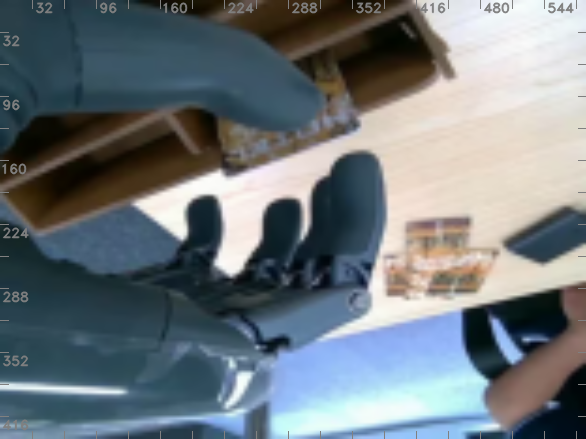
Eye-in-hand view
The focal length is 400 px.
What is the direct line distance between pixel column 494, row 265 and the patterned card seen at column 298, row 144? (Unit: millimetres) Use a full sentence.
A string stretched from pixel column 494, row 265 to the patterned card seen at column 298, row 144 would measure 379 millimetres.
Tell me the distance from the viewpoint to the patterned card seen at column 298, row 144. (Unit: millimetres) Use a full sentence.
The camera sees the patterned card seen at column 298, row 144 at a depth of 173 millimetres.
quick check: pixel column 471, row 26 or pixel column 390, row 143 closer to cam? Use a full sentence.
Of pixel column 471, row 26 and pixel column 390, row 143, the shallower in depth is pixel column 471, row 26.
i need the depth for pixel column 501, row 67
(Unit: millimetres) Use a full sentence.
In this image, the depth of pixel column 501, row 67 is roughly 275 millimetres.
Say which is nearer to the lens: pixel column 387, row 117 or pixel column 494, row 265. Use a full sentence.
Between pixel column 494, row 265 and pixel column 387, row 117, the nearer to the camera turns out to be pixel column 387, row 117.
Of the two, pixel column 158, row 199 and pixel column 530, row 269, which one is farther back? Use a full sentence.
Of pixel column 158, row 199 and pixel column 530, row 269, the more remote from the camera is pixel column 530, row 269.
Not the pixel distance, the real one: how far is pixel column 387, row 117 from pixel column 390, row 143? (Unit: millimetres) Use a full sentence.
The Euclidean distance from pixel column 387, row 117 to pixel column 390, row 143 measures 25 millimetres.
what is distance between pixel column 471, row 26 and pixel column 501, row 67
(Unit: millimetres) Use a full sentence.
As the crow flies, pixel column 471, row 26 to pixel column 501, row 67 is 43 millimetres.
